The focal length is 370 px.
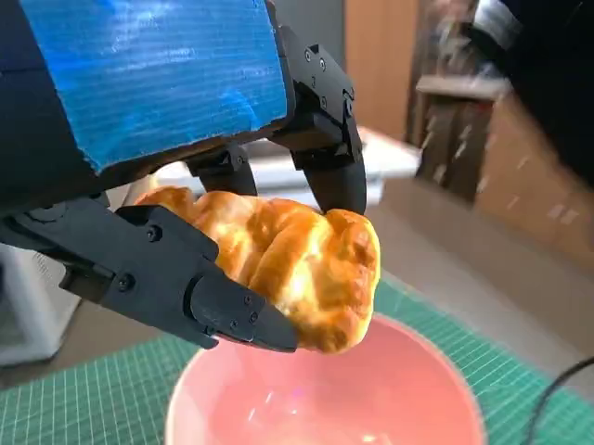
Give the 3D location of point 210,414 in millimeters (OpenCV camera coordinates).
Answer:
(-58, 129, 245)

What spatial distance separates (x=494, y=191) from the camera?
2.177m

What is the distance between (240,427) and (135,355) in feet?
0.651

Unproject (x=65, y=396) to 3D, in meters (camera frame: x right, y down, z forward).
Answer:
(-0.225, 0.168, 0.352)

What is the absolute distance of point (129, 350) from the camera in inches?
16.12

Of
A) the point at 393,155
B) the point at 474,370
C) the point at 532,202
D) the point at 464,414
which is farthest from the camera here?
the point at 532,202

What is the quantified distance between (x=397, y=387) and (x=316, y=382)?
66 millimetres

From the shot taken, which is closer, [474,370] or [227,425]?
[227,425]

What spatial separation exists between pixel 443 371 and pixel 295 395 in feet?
0.385

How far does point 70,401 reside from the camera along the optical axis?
0.346m

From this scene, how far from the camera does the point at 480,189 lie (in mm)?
2279

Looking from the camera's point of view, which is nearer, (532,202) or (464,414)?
(464,414)

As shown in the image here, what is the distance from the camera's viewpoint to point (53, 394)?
35.4cm

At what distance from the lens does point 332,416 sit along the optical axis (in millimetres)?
285

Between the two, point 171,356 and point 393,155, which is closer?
point 171,356

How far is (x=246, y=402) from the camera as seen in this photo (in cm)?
27.6

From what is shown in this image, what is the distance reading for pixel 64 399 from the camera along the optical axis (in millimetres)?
348

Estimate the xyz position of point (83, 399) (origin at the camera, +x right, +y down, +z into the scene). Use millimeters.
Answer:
(-205, 169, 348)

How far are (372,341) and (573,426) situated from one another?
7.99 inches

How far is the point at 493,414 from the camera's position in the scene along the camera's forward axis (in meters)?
0.330

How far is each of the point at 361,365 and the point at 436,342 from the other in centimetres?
16.7

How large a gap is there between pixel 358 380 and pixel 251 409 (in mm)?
88

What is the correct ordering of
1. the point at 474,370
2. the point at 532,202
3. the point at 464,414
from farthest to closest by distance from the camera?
1. the point at 532,202
2. the point at 474,370
3. the point at 464,414
